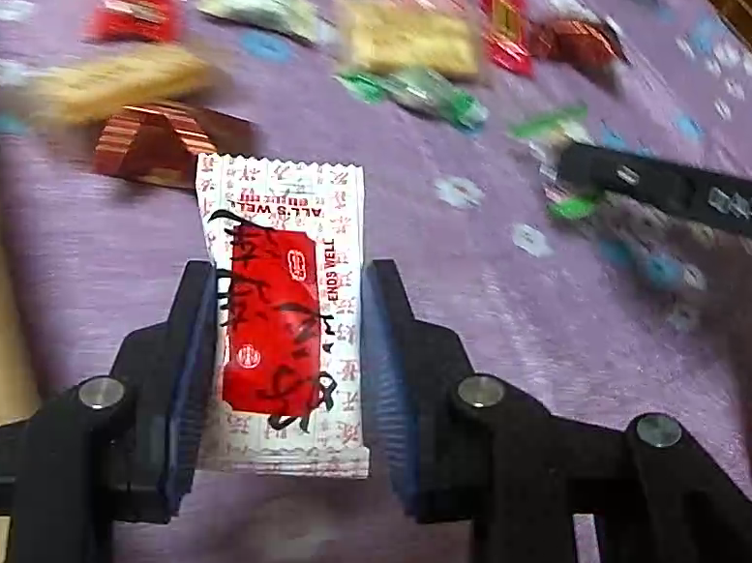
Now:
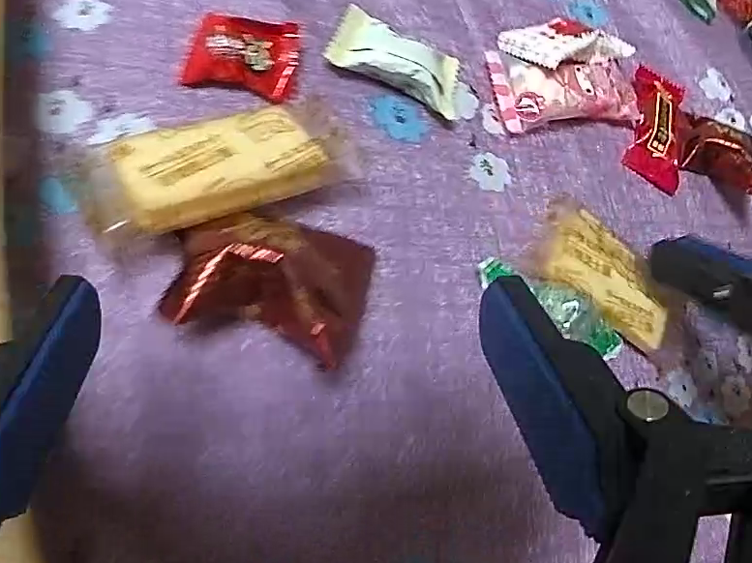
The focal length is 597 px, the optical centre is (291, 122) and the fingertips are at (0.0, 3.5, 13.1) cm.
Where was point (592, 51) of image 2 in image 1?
out of view
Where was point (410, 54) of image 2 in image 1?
out of view
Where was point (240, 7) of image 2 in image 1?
out of view
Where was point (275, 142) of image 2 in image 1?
[166, 59]
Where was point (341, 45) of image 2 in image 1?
[213, 1]
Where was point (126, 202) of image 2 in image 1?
[61, 108]
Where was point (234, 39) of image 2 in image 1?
[125, 4]
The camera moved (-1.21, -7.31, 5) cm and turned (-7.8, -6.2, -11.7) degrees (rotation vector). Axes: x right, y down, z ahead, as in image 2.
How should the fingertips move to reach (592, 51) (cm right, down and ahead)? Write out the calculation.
Match in image 1: out of view, so can't triangulate
Depth ≈ 26.9 cm
Right of the camera ≈ 15.0 cm
Down from the camera ≈ -3.5 cm
From the fingertips = (right, down, depth) - fingertips = (15.0, -3.5, 26.9) - (0.0, 3.5, 13.1) = (15.0, -7.0, 13.8) cm
Between the fingers? no
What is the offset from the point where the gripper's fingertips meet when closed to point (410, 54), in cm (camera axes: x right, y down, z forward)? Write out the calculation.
Match in image 1: out of view, so can't triangulate
Depth ≈ 22.8 cm
Right of the camera ≈ 4.7 cm
Down from the camera ≈ -2.6 cm
From the fingertips = (right, down, depth) - fingertips = (4.7, -2.6, 22.8) - (0.0, 3.5, 13.1) = (4.7, -6.1, 9.7) cm
Between the fingers? no
